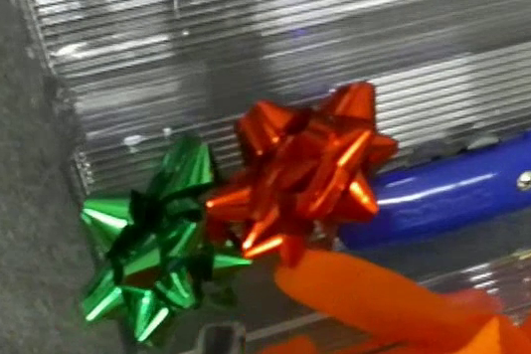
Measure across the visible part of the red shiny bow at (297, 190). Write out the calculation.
Real span ≈ 5.3 cm
Edge pixels: (274, 253), (336, 89)
Span in pixels = √((336 - 274)² + (253 - 89)²) = 175 px
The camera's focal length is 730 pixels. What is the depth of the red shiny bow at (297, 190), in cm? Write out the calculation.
Distance from the camera = focal length × real span / span in pixels = 730 × 5.3 / 175 = 22.1 cm
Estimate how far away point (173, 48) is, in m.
0.261
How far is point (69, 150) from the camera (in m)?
0.251
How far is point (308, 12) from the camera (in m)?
0.269
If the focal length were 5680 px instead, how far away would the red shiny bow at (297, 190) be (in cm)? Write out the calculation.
Distance from the camera = focal length × real span / span in pixels = 5680 × 5.3 / 175 = 172.0 cm
